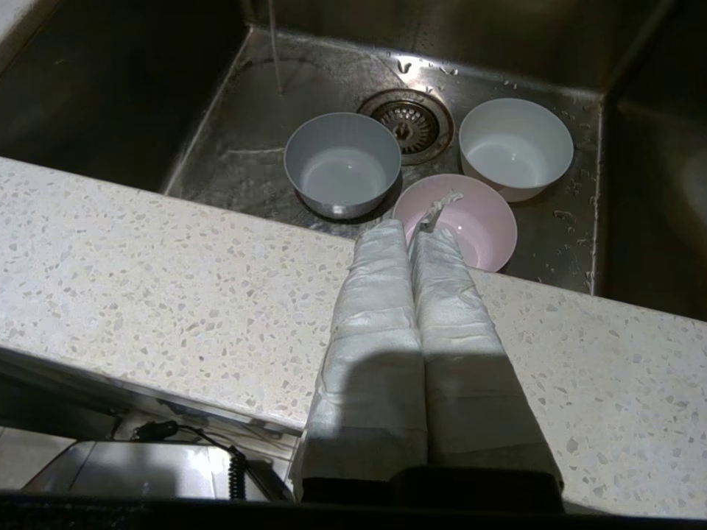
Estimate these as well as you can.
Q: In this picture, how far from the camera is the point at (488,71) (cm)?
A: 58.4 centimetres
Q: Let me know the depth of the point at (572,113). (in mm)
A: 562 millimetres
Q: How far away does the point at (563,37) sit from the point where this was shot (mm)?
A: 521 millimetres
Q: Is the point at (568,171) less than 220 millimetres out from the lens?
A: nope
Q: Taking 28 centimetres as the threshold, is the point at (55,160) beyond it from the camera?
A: yep
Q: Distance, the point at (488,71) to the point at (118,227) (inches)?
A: 19.5 inches
